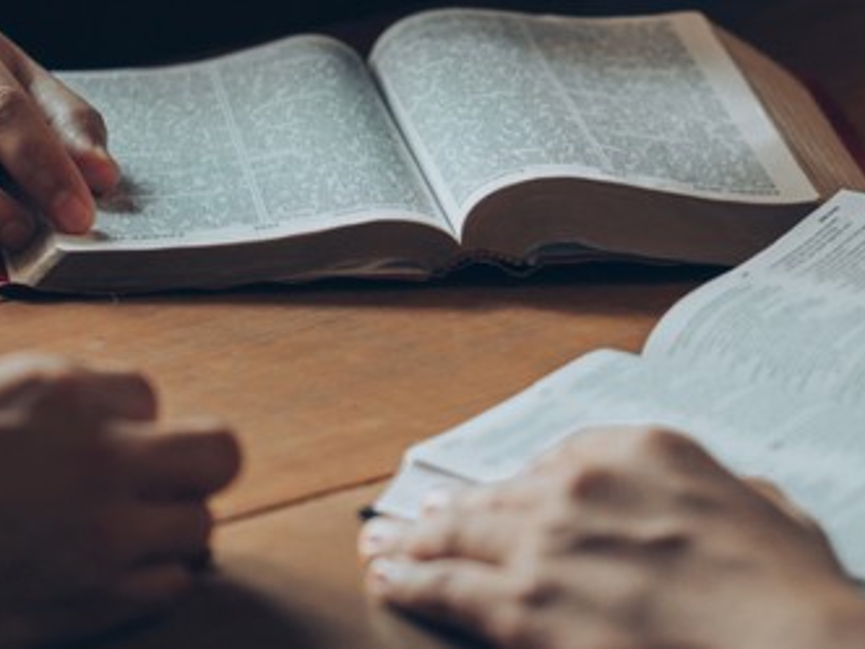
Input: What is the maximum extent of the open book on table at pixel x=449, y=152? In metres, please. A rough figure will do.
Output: The longest measurement of the open book on table at pixel x=449, y=152 is around 0.31 metres.
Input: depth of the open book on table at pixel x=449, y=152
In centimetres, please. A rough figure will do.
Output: The camera sees the open book on table at pixel x=449, y=152 at a depth of 132 centimetres.
